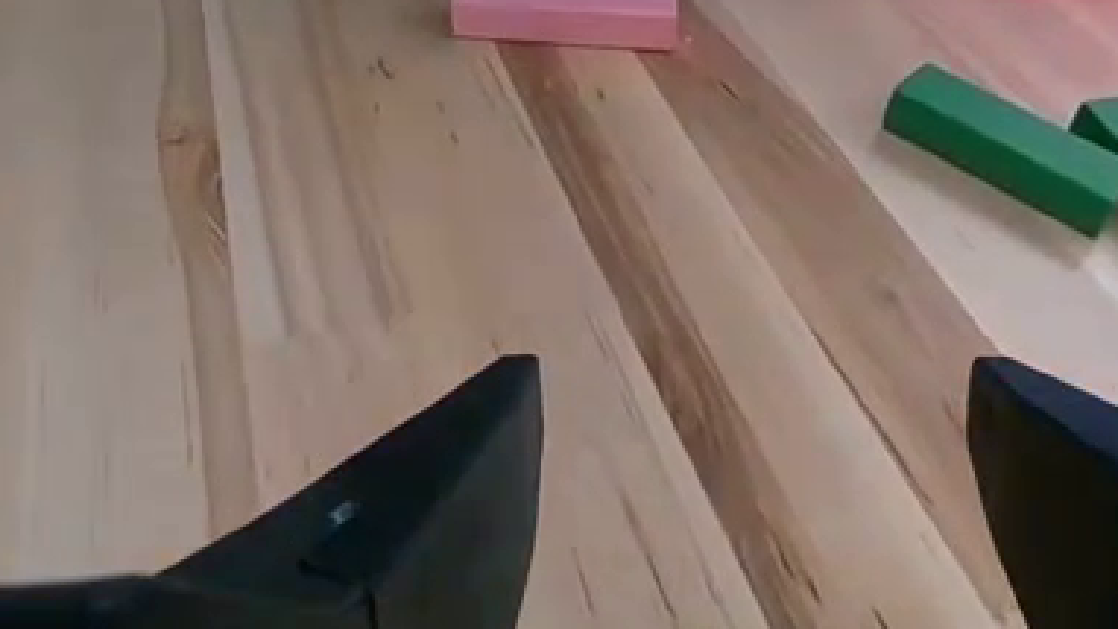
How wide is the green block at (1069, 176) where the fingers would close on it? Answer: about 2.5 centimeters
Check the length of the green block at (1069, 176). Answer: about 7.3 centimeters
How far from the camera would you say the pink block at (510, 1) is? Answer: about 31.4 centimeters
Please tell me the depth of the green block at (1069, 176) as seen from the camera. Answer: about 27.7 centimeters
